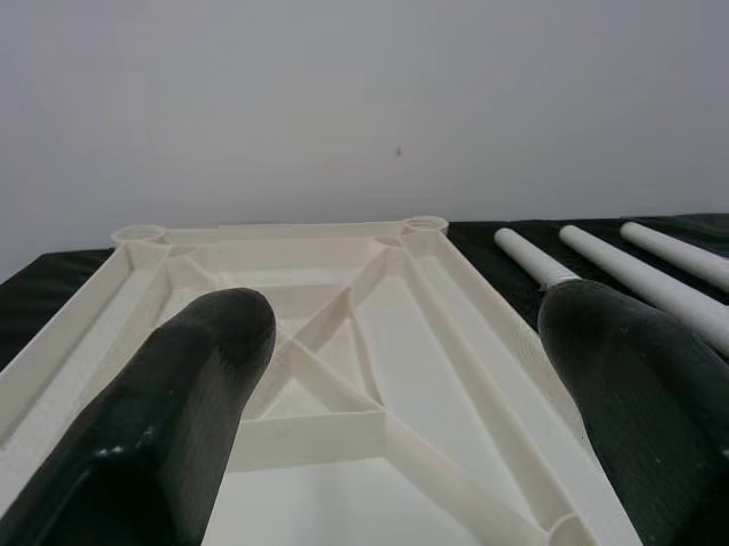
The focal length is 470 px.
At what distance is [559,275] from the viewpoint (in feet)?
1.461

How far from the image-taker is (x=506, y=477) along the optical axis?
0.239 metres

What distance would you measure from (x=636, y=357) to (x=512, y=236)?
507mm

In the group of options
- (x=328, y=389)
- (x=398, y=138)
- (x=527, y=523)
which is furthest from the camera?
(x=398, y=138)

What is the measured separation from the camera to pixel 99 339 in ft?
1.116

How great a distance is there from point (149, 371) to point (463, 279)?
1.286 ft

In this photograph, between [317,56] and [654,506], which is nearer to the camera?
[654,506]

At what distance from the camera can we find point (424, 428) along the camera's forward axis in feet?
0.913

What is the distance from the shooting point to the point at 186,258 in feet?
1.438

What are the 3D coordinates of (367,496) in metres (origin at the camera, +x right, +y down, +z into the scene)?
(-0.002, 0.114, 0.231)

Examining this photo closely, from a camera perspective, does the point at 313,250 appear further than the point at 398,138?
No

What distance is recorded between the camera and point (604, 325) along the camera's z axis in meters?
0.080

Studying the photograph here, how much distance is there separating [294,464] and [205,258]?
0.911 ft

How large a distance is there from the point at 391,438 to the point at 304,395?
2.69 inches

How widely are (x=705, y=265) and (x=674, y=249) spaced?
4.7cm

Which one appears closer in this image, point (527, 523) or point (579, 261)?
point (527, 523)

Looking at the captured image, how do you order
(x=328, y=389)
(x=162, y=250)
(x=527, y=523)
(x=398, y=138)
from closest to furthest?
(x=527, y=523) → (x=328, y=389) → (x=162, y=250) → (x=398, y=138)

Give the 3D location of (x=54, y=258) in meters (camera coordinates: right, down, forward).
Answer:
(-0.352, -0.014, 0.505)

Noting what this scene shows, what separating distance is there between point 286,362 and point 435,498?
0.130 m

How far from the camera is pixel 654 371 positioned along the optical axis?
6.7 centimetres

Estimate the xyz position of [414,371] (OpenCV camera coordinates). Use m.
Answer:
(0.031, 0.071, 0.329)

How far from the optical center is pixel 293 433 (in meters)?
0.250

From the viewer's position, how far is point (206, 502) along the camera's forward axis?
2.84 inches
